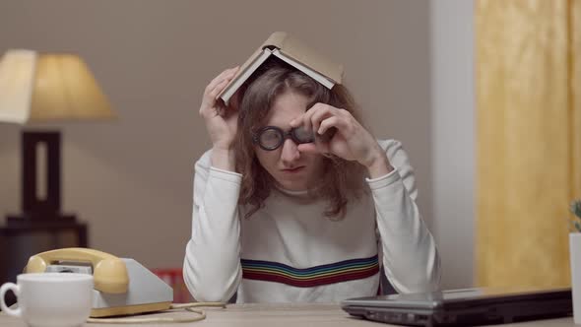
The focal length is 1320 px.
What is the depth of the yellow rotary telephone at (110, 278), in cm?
213.6
